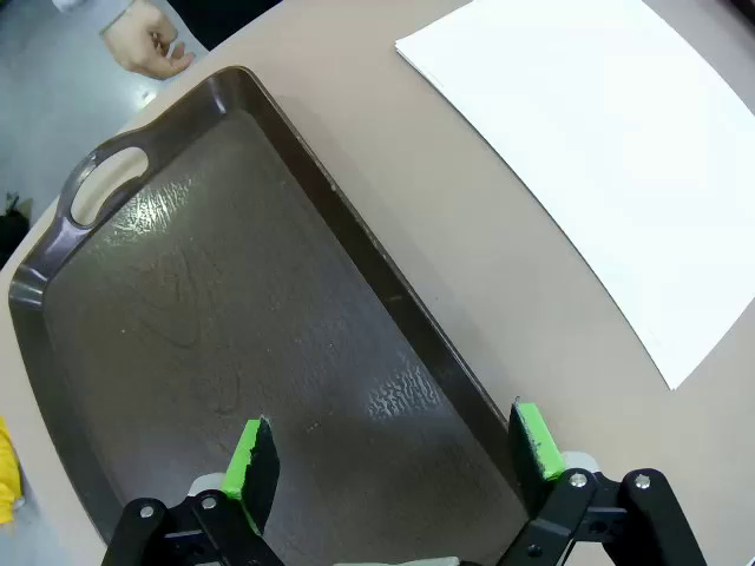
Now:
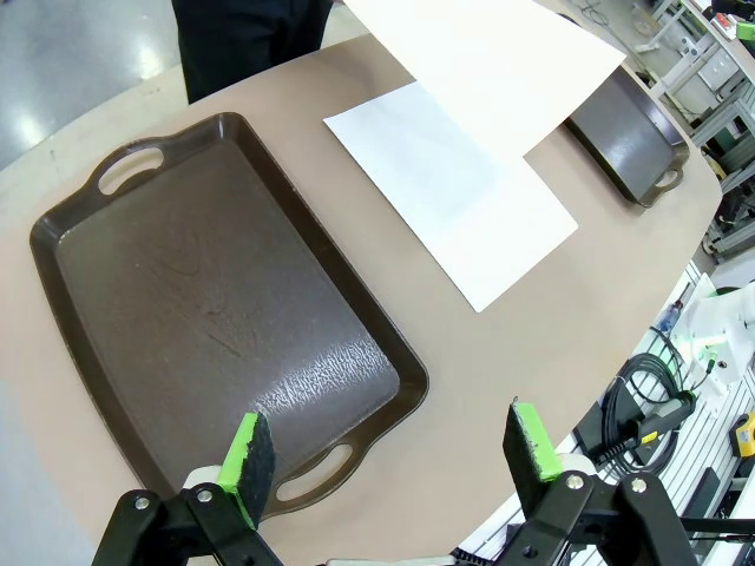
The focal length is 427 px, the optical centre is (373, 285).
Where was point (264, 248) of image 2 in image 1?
[298, 297]
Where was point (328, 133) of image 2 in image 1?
[404, 69]
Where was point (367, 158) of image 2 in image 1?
[478, 104]
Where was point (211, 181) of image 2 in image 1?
[214, 183]
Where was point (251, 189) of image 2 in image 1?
[275, 189]
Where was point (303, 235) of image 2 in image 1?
[364, 268]
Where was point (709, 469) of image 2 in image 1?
out of view
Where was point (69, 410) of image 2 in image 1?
[79, 511]
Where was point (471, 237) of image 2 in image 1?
[673, 245]
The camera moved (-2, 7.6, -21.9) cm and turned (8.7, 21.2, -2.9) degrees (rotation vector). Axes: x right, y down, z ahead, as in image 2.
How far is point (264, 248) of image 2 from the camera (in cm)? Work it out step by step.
Match in image 1: (298, 297)
Lens distortion: small
Without the rotation = (298, 297) rotated by (-8.7, -21.2, 2.9) degrees = (109, 361)
Shift in x = 109 - 264 = -155 px
Pixels from centre = 109 - 373 = -264 px
Depth = (focal length * move right - pixels from centre * move ahead) / shift = (427 * (-2) - (-264) * (-21.9)) / (-155) = (-854 - 5781.6) / (-155) = -6635.6 / (-155) = 42.8 cm
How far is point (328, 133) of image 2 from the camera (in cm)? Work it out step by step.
Match in image 1: (404, 69)
Lens distortion: too large to triangulate
Depth: about 49.7 cm
